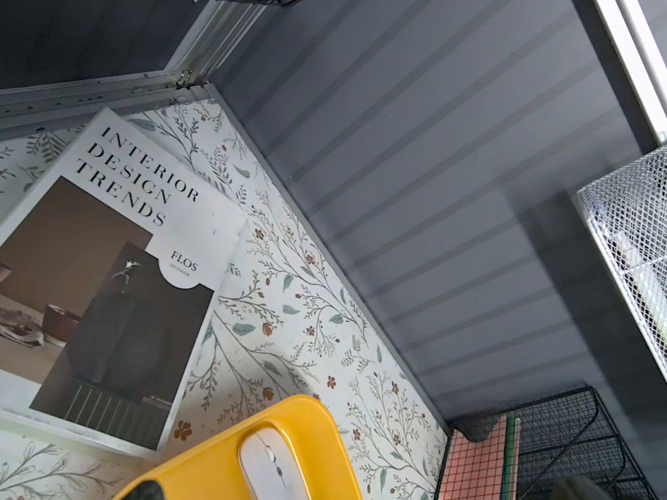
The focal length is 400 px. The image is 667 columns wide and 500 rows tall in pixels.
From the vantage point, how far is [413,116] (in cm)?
55.0

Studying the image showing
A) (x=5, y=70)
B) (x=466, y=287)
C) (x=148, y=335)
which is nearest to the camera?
(x=148, y=335)

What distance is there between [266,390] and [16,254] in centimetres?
26.4

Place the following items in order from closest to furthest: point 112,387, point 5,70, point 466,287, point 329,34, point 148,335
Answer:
point 112,387 → point 148,335 → point 5,70 → point 329,34 → point 466,287

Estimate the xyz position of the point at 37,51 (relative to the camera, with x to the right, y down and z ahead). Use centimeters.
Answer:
(-29.8, -18.7, 43.4)

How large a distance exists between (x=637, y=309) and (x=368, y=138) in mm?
393

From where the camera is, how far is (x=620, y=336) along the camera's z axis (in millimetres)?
544

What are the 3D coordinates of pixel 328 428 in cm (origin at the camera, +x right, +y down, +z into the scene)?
(-0.5, 18.1, 42.0)

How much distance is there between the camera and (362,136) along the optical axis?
1.940ft

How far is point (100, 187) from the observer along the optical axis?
380mm

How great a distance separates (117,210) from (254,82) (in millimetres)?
334

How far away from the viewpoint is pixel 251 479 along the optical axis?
38.2 centimetres

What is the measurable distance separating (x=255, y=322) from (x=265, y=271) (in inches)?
2.92

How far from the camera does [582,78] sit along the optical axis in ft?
1.49

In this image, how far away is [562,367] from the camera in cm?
59.7

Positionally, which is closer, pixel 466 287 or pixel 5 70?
pixel 5 70

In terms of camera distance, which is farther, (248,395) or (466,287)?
(466,287)

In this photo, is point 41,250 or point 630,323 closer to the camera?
point 41,250

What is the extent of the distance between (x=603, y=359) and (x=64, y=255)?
2.227 ft

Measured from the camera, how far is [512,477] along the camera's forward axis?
53.6 centimetres

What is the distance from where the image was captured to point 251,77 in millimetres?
631

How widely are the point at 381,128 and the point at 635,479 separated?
2.185 ft

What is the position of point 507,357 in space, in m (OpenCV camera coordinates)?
(0.287, 0.167, 0.630)
